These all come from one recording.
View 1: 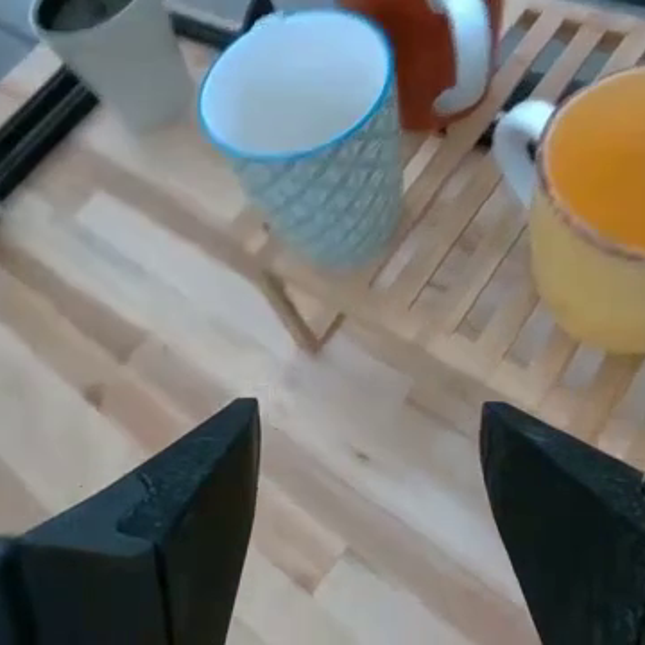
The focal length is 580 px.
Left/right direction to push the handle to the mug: left.
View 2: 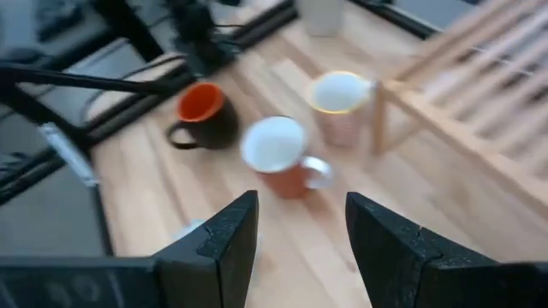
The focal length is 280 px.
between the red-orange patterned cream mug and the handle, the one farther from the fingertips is the red-orange patterned cream mug.
